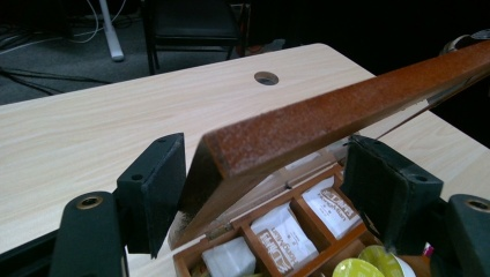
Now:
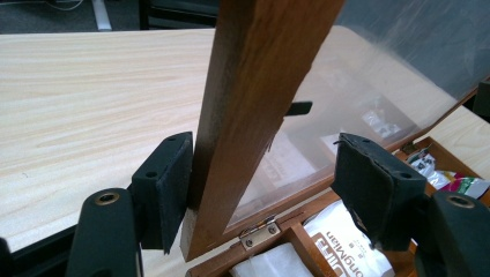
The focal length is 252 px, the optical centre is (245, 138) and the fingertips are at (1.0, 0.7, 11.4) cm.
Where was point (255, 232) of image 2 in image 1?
[216, 230]
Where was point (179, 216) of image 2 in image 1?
[168, 219]
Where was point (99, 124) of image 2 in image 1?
[117, 160]
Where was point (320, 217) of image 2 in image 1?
[265, 218]
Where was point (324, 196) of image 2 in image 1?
[268, 204]
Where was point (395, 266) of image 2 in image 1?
[320, 247]
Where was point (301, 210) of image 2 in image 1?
[249, 215]
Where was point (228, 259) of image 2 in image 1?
[197, 248]
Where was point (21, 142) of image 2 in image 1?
[66, 179]
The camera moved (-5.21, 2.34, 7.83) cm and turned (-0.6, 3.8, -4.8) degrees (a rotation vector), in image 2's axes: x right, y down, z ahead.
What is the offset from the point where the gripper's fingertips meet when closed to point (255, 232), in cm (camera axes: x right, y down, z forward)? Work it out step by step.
In image 1: (216, 230)
Lens distortion: small
With the camera's turn undone = (216, 230) rotated by (0.6, -3.8, 4.8) degrees = (191, 225)
Disparity in x = 191 - 255 = -64 px
Pixels from centre = 191 - 245 = -54 px
Depth = (focal length * move right - pixels from centre * move ahead) / disparity = (252 * (-5.21) - (-54) * 7.83) / (-64) = (-1312.92 - (-422.82)) / (-64) = -890.1 / (-64) = 13.9 cm
Right of the camera = (x - centre x) * depth / focal length = (255 - 245) * 13.9 / 252 = 0.6 cm
Down from the camera = (y - centre y) * depth / focal length = (232 - 138) * 13.9 / 252 = 5.2 cm
From the fingertips = (right, down, depth) - fingertips = (0.6, 5.2, 13.9) - (1.0, 0.7, 11.4) = (-0.4, 4.5, 2.5) cm
Would closing now pinch that exact spot? no
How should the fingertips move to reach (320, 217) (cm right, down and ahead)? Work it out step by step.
In image 1: (265, 218)
Lens distortion: small
With the camera's turn undone = (265, 218) rotated by (0.6, -3.8, 4.8) degrees = (242, 216)
Disparity in x = 242 - 320 = -78 px
Pixels from centre = 242 - 245 = -3 px
Depth = (focal length * move right - pixels from centre * move ahead) / disparity = (252 * (-5.21) - (-3) * 7.83) / (-78) = (-1312.92 - (-23.49)) / (-78) = -1289.43 / (-78) = 16.5 cm
Right of the camera = (x - centre x) * depth / focal length = (320 - 245) * 16.5 / 252 = 4.9 cm
Down from the camera = (y - centre y) * depth / focal length = (217 - 138) * 16.5 / 252 = 5.2 cm
From the fingertips = (right, down, depth) - fingertips = (4.9, 5.2, 16.5) - (1.0, 0.7, 11.4) = (3.9, 4.5, 5.1) cm
Would closing now pinch that exact spot? no
